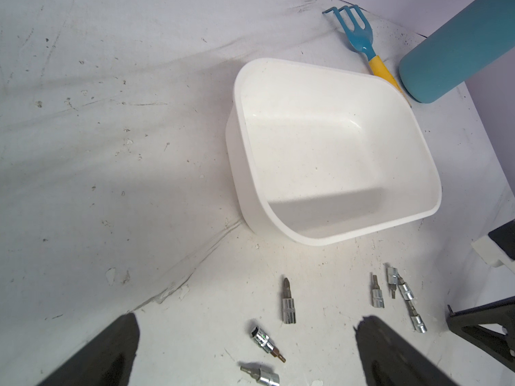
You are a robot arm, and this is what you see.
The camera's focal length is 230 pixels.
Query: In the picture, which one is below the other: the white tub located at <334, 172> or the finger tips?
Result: The finger tips appear below the white tub located at <334, 172> in the picture.
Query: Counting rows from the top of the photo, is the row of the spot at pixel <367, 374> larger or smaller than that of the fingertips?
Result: The row number is larger for the spot at pixel <367, 374>.
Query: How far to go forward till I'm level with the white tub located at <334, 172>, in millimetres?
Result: Looks like 214 millimetres.
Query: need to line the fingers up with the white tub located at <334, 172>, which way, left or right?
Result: Right, that's it.
